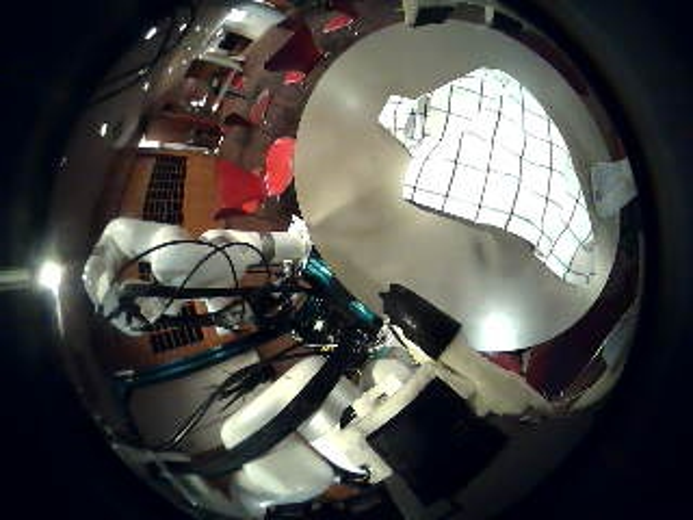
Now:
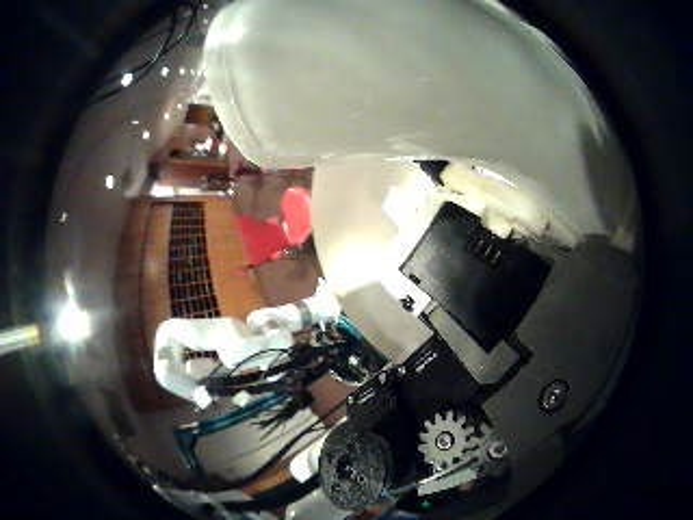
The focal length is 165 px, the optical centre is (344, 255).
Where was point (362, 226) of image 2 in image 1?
[349, 143]
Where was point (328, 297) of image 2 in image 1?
[298, 234]
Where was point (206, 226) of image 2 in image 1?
[186, 181]
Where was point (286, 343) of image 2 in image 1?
[237, 264]
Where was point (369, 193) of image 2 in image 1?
[361, 113]
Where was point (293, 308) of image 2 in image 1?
[255, 235]
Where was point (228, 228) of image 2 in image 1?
[207, 186]
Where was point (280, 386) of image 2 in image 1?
[220, 321]
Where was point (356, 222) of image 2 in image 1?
[342, 140]
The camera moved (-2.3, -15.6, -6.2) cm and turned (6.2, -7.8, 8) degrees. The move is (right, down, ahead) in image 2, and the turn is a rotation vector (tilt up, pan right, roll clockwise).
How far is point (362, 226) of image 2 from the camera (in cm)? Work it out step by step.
In image 1: (349, 143)
Lens distortion: too large to triangulate
Estimated depth ≈ 44.1 cm
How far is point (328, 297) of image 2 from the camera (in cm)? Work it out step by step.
In image 1: (298, 234)
Lens distortion: small
Corrected for the turn = (298, 234) rotated by (-6.2, 7.8, -8) degrees = (320, 257)
Disparity in y = 257 - 297 = -40 px
Pixels from centre = 257 - 255 = 2 px
Depth = (focal length × move down - pixels from centre × move ahead) / disparity = (165 × (-15.6) - 2 × (-6.2)) / (-40) = (-2574 - (-12.4)) / (-40) = -2561.6 / (-40) = 64.0 cm
